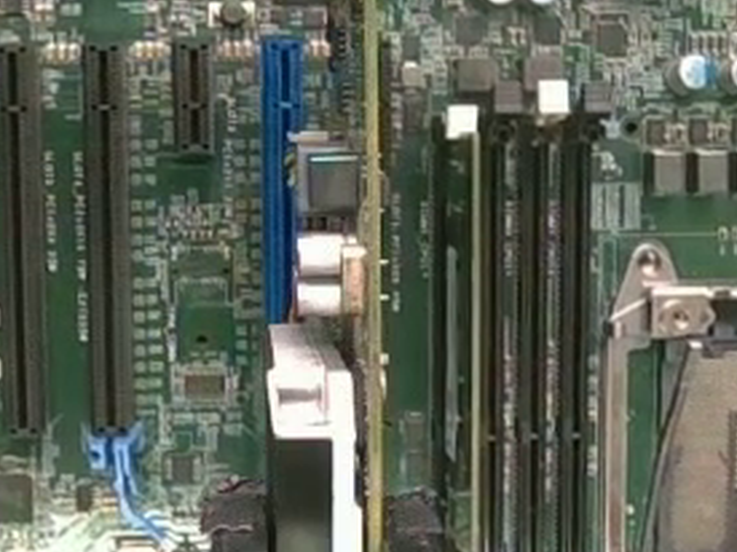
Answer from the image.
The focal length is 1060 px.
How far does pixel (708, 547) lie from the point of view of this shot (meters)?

0.270 m

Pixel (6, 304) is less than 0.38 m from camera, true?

yes

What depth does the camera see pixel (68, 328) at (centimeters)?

24.4 cm

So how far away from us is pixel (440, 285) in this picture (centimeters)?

25.3 cm

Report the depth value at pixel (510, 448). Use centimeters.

26.0 cm

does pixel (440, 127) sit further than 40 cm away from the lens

no

